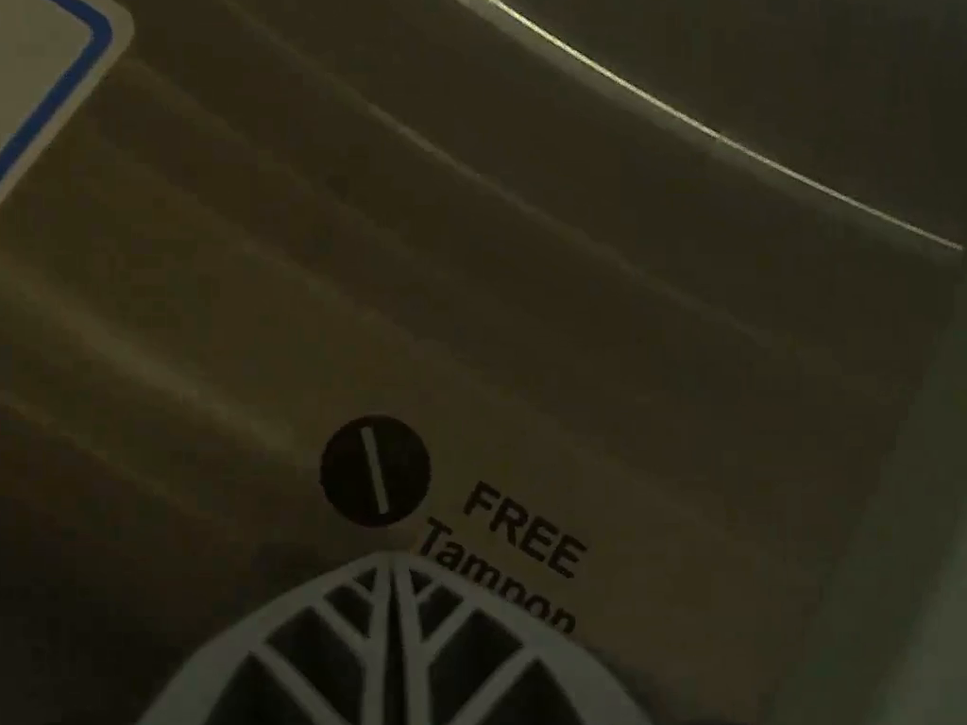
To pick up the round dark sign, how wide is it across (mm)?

19 mm

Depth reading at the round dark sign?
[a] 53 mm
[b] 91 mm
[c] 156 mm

c

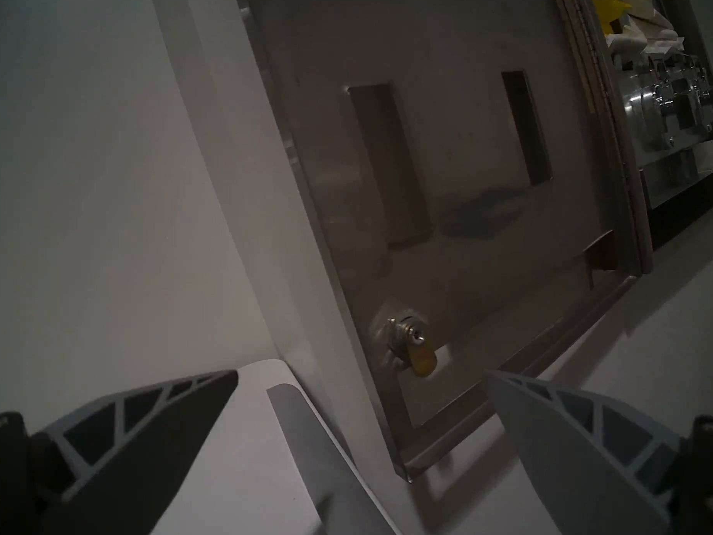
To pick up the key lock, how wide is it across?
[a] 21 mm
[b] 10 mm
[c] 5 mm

a

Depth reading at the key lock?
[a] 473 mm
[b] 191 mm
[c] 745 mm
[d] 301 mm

b

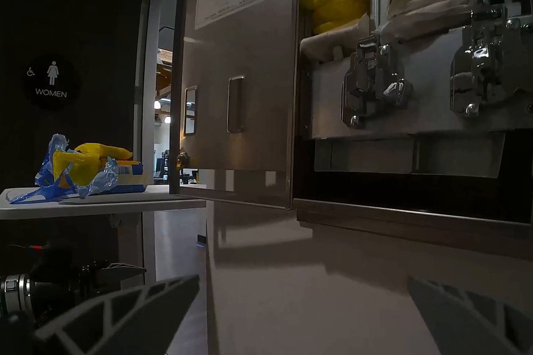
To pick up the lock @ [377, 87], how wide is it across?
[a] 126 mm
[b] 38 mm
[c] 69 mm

c

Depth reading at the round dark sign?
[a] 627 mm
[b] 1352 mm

b

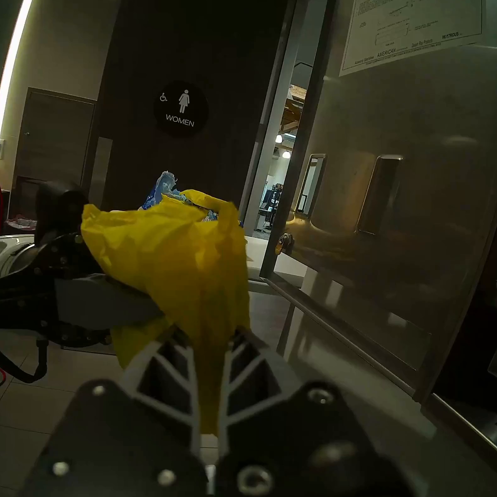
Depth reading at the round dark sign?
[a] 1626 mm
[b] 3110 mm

a

